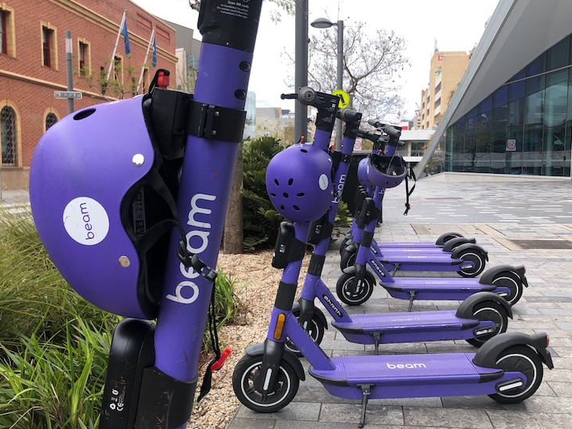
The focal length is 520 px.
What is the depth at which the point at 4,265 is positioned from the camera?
3.49 m

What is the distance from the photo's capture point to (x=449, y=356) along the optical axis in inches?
128

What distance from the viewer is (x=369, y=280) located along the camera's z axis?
531 centimetres

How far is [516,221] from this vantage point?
1180cm

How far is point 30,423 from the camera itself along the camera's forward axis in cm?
235

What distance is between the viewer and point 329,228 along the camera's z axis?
12.4 feet

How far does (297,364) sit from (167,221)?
6.47 feet

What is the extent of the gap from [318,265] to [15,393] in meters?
2.01

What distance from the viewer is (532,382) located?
10.0ft

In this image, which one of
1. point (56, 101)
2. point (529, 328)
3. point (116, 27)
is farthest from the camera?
point (116, 27)

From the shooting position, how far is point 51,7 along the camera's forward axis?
27381 mm

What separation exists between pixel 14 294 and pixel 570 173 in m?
30.2

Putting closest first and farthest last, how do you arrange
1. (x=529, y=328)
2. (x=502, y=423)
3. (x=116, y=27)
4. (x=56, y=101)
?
(x=502, y=423), (x=529, y=328), (x=56, y=101), (x=116, y=27)

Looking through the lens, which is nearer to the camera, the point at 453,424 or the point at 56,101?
the point at 453,424

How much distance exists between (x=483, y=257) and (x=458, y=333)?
8.86ft

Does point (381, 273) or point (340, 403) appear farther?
point (381, 273)

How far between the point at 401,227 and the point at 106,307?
33.1ft

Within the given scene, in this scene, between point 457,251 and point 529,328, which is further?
point 457,251

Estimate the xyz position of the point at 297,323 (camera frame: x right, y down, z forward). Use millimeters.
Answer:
(68, 640, 3028)

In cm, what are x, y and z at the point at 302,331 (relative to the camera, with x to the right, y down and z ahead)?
(10, 69, 304)

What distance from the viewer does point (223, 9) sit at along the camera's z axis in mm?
1200

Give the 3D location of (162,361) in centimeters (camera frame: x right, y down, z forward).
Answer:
(-31, 37, 130)

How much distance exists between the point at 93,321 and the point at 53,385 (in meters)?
1.08
